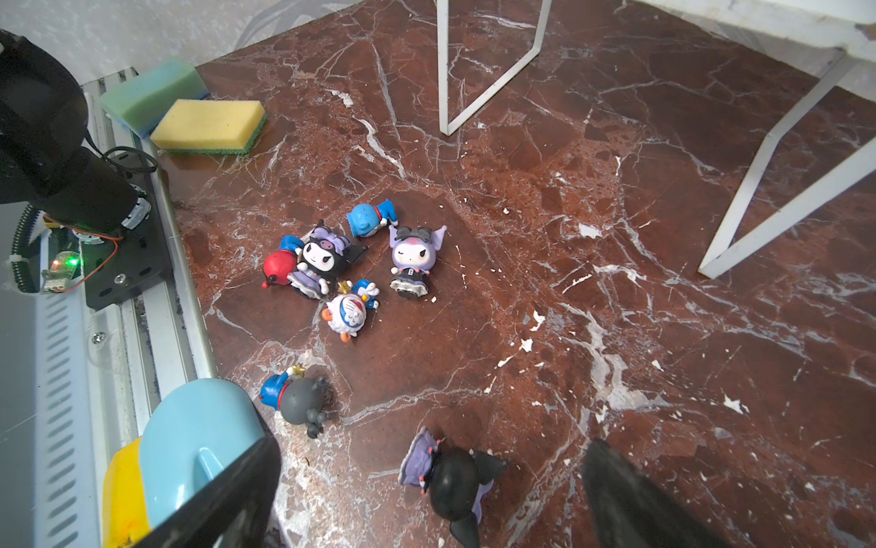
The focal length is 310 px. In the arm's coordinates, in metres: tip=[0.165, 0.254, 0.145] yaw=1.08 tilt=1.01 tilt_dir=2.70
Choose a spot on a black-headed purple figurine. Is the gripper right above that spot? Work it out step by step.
Black-headed purple figurine: at (451, 472)
Where the gripper would land: (438, 462)
Error right in the picture ≈ 0.007 m
Error up in the picture ≈ -0.005 m
Picture right, in the arm's axes = (cos(yaw), sin(yaw)) = (cos(1.08), sin(1.08)) = (0.471, 0.882)
Picture up, in the arm's axes = (-sin(yaw), cos(yaw)) = (-0.882, 0.471)
Move = error right * picture right + error up * picture up = 0.007 * (0.471, 0.882) + (-0.005) * (-0.882, 0.471) = (0.008, 0.004) m
Target = tip + move = (0.165, 0.254) + (0.008, 0.004) = (0.173, 0.258) m
Length of the move = sqrt(0.008^2 + 0.004^2) = 0.009 m
Lined up (within 0.02 m)? 0.009 < 0.02, so yes
